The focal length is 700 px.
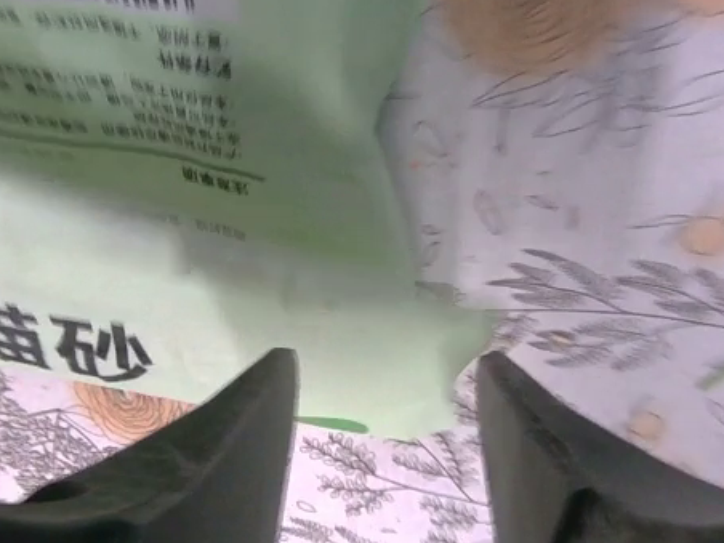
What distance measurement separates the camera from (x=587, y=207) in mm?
176

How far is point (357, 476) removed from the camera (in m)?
0.23

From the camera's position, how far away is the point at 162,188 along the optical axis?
16.7 centimetres

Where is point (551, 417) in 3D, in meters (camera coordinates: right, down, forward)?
(0.028, 0.022, 0.102)

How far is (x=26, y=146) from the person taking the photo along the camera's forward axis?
0.17 metres

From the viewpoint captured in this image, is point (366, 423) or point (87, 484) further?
point (366, 423)

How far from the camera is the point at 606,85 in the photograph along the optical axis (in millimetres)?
163

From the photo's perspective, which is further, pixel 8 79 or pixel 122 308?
pixel 122 308

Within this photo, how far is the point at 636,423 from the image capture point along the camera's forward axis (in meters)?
0.20

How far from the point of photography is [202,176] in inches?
6.34

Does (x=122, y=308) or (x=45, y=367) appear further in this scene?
(x=45, y=367)

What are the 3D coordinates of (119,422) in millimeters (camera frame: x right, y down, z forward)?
(-81, 50, 234)

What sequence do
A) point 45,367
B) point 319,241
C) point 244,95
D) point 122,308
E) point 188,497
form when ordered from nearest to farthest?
point 188,497 < point 244,95 < point 319,241 < point 122,308 < point 45,367

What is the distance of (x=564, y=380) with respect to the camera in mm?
197

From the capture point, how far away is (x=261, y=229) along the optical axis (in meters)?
0.17

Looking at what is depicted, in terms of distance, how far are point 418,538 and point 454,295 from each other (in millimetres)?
93

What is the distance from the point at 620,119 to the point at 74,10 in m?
0.12

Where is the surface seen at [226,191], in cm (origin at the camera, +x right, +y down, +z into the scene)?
(-3.1, -1.8, 16.1)

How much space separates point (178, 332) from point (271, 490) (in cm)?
8.2

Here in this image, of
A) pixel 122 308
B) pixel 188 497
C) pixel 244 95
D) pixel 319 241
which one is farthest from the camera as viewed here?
pixel 122 308

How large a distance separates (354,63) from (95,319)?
10.8 centimetres

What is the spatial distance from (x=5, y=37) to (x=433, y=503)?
17.6 centimetres
